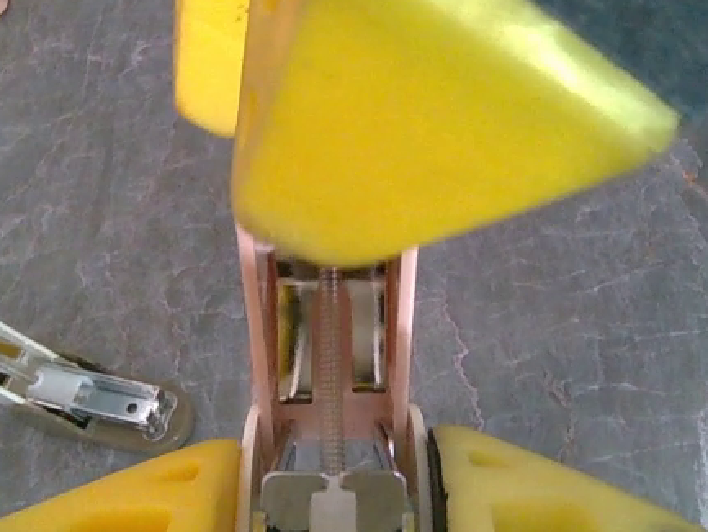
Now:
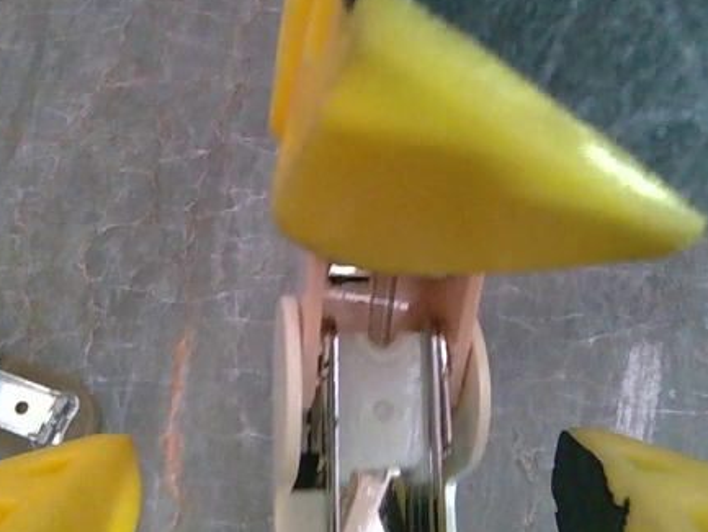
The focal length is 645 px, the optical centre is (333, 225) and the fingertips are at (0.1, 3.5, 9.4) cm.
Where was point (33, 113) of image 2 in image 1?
[111, 198]
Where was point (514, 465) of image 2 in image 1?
[548, 396]
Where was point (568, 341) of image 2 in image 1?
[576, 292]
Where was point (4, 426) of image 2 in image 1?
[119, 421]
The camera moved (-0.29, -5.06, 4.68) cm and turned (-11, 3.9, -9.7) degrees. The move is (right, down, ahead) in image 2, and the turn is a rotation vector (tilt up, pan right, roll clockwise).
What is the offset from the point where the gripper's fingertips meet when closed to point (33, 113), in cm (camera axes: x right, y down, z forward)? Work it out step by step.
Same point in image 1: (111, 198)
Lens distortion: small
Without the rotation = (111, 198) rotated by (11, -3.9, 9.7) degrees = (71, 26)
Disparity in y = 26 - 113 = -87 px
Pixels from centre = 26 - 225 = -199 px
Depth = (focal length * move down - pixels from centre * move ahead) / disparity = (645 * (-5.06) - (-199) * 4.68) / (-87) = (-3263.7 - (-931.32)) / (-87) = -2332.38 / (-87) = 26.8 cm
Right of the camera = (x - centre x) * depth / focal length = (33 - 333) * 26.8 / 645 = -12.5 cm
Down from the camera = (y - centre y) * depth / focal length = (113 - 225) * 26.8 / 645 = -4.7 cm
From the fingertips = (right, down, depth) - fingertips = (-12.5, -4.7, 26.8) - (0.1, 3.5, 9.4) = (-12.6, -8.2, 17.4) cm
Between the fingers? no
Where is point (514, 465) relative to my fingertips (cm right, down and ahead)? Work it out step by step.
Same point in image 1: (548, 396)
Lens distortion: small
Without the rotation = (548, 396) rotated by (11, -3.9, 9.7) degrees = (474, 295)
Disparity in y = 295 - 465 = -170 px
Pixels from centre = 295 - 225 = 70 px
Depth = (focal length * move down - pixels from centre * move ahead) / disparity = (645 * (-5.06) - 70 * 4.68) / (-170) = (-3263.7 - 327.6) / (-170) = -3591.3 / (-170) = 21.1 cm
Right of the camera = (x - centre x) * depth / focal length = (514 - 333) * 21.1 / 645 = 5.9 cm
Down from the camera = (y - centre y) * depth / focal length = (465 - 225) * 21.1 / 645 = 7.9 cm
From the fingertips = (right, down, depth) - fingertips = (5.9, 7.9, 21.1) - (0.1, 3.5, 9.4) = (5.8, 4.4, 11.7) cm
Between the fingers? no
